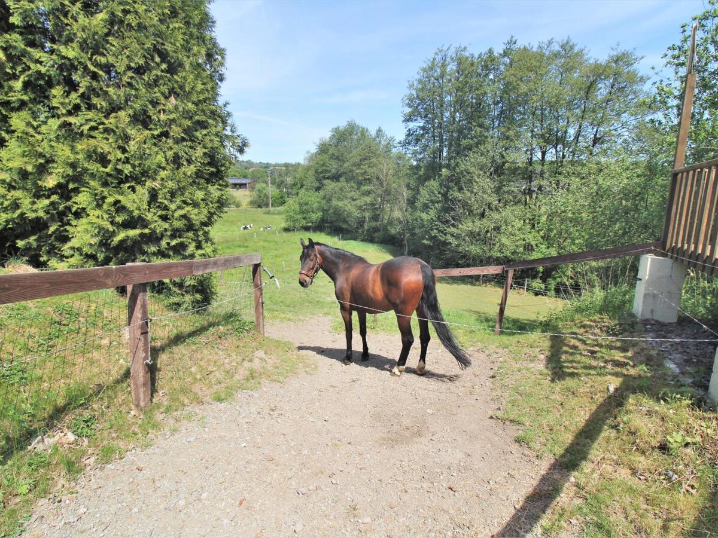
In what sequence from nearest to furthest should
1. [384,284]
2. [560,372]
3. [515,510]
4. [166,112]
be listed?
[515,510] < [560,372] < [384,284] < [166,112]

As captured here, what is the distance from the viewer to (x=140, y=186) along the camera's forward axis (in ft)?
21.1

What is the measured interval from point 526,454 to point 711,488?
1.30 meters

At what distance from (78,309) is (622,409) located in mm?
6662

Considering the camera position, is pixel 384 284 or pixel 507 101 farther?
pixel 507 101

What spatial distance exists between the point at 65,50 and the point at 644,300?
9708mm

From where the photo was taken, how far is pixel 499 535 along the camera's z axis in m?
2.52

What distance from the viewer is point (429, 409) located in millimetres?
4541

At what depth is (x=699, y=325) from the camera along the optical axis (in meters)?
4.48

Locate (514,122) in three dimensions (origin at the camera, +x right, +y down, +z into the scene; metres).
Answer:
(12.59, -11.91, 29.24)

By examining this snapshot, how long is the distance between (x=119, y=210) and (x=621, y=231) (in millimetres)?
12978

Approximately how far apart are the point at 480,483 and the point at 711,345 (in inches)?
123

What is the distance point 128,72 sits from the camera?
254 inches

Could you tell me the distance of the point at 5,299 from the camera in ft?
7.68

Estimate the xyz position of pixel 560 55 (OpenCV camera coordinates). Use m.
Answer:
(15.39, -16.26, 27.47)

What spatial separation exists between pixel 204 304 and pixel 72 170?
324 centimetres

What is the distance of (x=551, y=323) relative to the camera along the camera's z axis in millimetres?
6859

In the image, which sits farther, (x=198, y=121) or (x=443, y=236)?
(x=443, y=236)

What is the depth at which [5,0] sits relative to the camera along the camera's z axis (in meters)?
6.01

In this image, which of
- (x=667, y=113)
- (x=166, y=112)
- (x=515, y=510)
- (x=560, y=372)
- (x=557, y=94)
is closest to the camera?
(x=515, y=510)

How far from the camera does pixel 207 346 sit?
16.5ft

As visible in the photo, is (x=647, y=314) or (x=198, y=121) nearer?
(x=647, y=314)

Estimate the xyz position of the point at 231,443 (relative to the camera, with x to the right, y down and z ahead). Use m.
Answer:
(-1.24, 1.70, 3.54)
